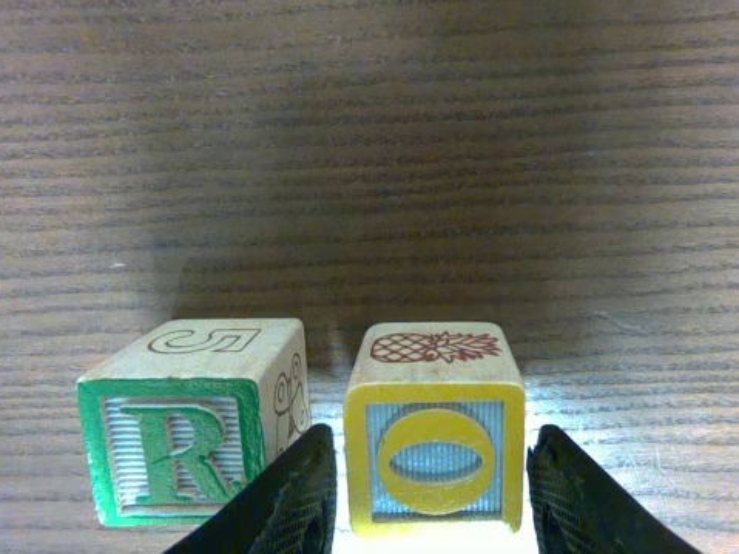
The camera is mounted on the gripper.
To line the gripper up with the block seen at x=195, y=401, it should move 3.7 cm to the left and 1.9 cm up.
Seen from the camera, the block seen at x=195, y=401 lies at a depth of 8.1 cm.
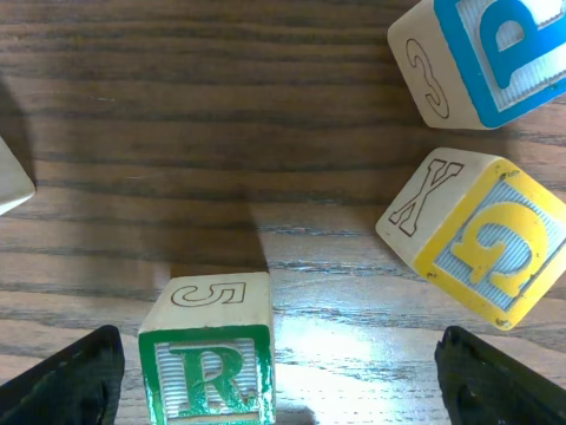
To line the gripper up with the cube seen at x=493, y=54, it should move 4.3 cm to the right and 6.7 cm up.
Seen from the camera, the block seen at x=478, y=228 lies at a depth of 8.1 cm.
